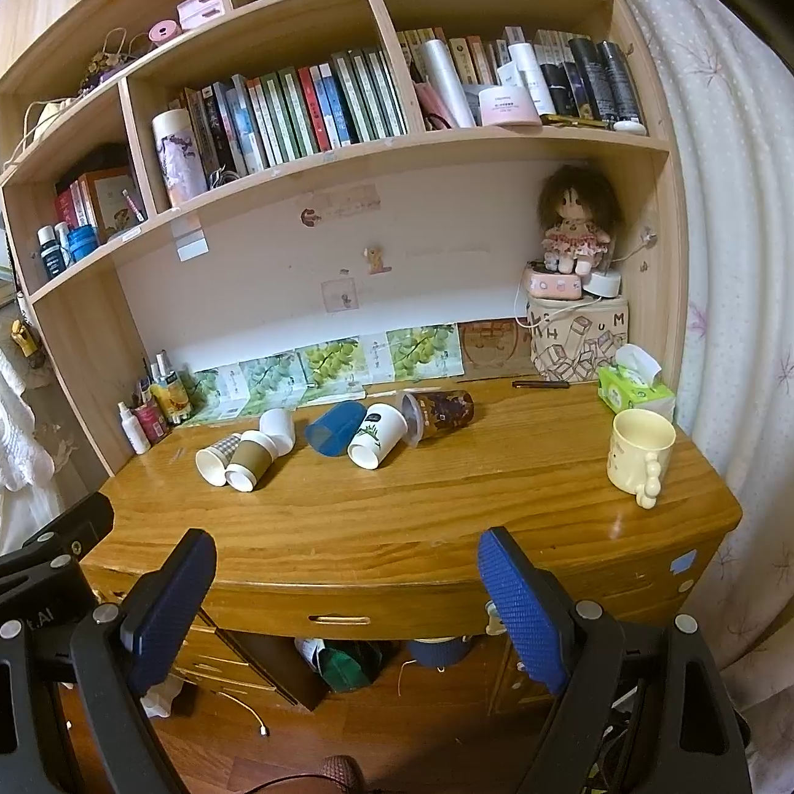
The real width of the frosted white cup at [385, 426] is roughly 60 mm.
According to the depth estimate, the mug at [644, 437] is 397 mm from the camera.
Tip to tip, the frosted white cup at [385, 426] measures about 104 mm.
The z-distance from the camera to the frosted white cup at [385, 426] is 568 mm.
